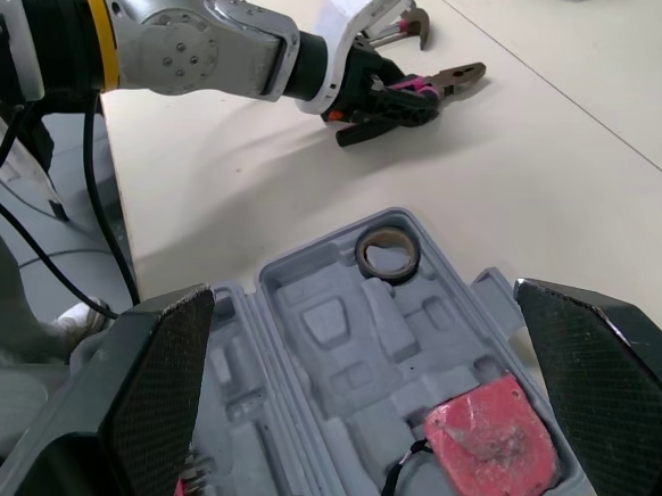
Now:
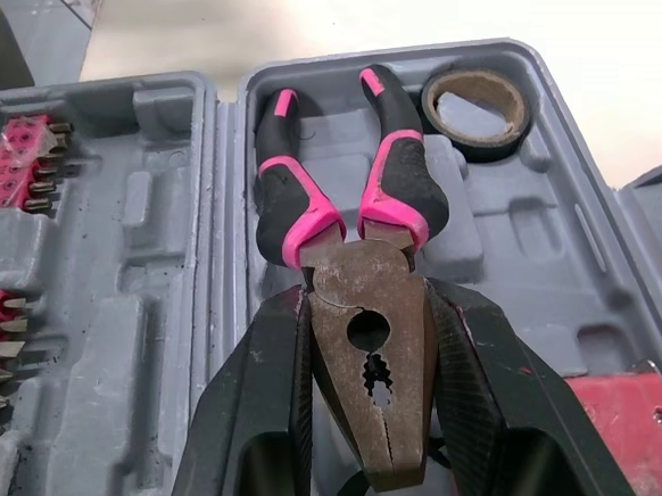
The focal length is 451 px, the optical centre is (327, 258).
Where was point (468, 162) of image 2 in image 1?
[393, 286]
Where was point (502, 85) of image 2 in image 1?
[398, 235]
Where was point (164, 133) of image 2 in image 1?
[217, 319]
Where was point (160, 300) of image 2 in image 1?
[258, 419]
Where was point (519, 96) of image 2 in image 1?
[408, 239]
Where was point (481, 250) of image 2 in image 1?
[414, 337]
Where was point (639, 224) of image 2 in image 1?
[483, 301]
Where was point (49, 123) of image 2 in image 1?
hidden
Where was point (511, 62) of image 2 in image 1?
[398, 219]
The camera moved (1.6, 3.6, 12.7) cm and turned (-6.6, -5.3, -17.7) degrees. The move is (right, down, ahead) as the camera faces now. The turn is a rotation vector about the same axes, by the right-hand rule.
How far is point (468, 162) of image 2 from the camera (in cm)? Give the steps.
Match in image 1: (393, 286)
Lens distortion: small
With the camera's turn undone = (393, 286) rotated by (6.6, 5.3, 17.7) degrees = (432, 260)
Shift in y = 260 - 162 = 98 px
Pixels from centre = 260 - 258 = 2 px
Depth = (focal length × move down - pixels from centre × move ahead) / shift = (451 × 3.6 - 2 × 12.7) / 98 = (1623.6 - 25.4) / 98 = 1598.2 / 98 = 16.3 cm
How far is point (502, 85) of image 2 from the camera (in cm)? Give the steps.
Match in image 1: (398, 235)
Lens distortion: small
With the camera's turn undone = (398, 235) rotated by (6.6, 5.3, 17.7) degrees = (454, 212)
Shift in y = 212 - 85 = 127 px
Pixels from centre = 212 - 258 = -46 px
Depth = (focal length × move down - pixels from centre × move ahead) / shift = (451 × 3.6 - (-46) × 12.7) / 127 = (1623.6 - (-584.2)) / 127 = 2207.8 / 127 = 17.4 cm
